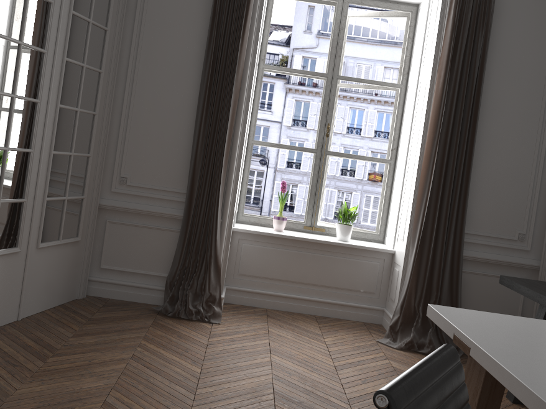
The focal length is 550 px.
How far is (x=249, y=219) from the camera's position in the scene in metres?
5.31

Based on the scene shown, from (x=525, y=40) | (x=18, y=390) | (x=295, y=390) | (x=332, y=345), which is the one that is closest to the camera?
(x=18, y=390)

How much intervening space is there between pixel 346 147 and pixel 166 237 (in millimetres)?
4198

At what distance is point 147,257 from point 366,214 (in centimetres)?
432

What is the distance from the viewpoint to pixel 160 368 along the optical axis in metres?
3.36

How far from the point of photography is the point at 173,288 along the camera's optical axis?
14.8ft

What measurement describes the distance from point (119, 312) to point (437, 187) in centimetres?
273

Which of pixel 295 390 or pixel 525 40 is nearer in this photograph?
pixel 295 390

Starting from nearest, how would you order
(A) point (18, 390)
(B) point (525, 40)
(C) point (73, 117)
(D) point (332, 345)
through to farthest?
(A) point (18, 390) < (C) point (73, 117) < (D) point (332, 345) < (B) point (525, 40)

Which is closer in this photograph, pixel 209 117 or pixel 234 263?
pixel 209 117

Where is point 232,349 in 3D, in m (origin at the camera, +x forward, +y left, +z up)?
(3.87, 0.28, -1.00)

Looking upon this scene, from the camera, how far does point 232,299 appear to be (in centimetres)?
504

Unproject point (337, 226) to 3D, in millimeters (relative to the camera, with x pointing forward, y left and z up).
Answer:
(5138, -596, -202)

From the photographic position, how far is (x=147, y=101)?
14.9ft

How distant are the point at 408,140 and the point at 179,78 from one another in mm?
2119

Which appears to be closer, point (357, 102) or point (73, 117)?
point (73, 117)

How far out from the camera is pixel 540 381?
1.84 meters

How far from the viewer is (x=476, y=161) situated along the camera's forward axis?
4.68 m

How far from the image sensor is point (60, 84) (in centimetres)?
376

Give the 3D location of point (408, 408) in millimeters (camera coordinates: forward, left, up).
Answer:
(1129, -268, -403)

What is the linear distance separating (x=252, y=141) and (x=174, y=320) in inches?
73.1

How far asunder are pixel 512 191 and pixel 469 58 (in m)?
1.19

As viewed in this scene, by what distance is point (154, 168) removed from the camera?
458 centimetres
